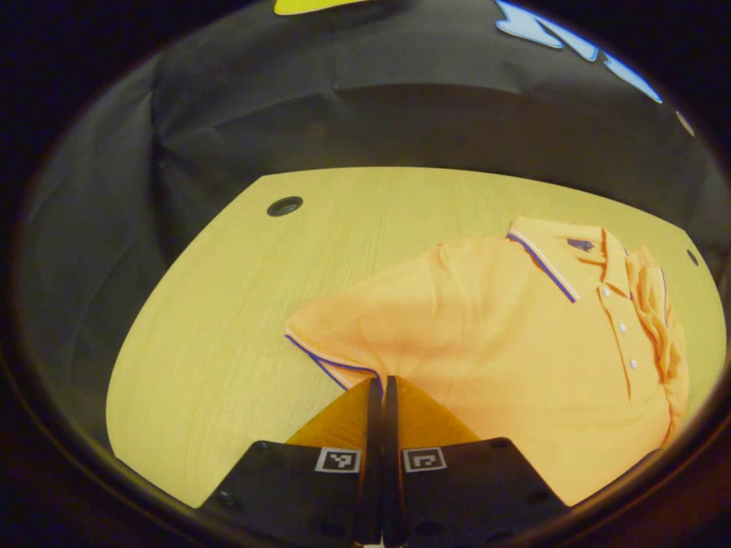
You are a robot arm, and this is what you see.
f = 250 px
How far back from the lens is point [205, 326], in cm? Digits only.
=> 19.4
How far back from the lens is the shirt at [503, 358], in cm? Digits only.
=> 14.0
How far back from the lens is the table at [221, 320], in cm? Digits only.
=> 19.8
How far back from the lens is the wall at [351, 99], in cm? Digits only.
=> 30.1
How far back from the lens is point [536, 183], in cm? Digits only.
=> 33.0
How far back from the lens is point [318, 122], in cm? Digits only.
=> 34.4
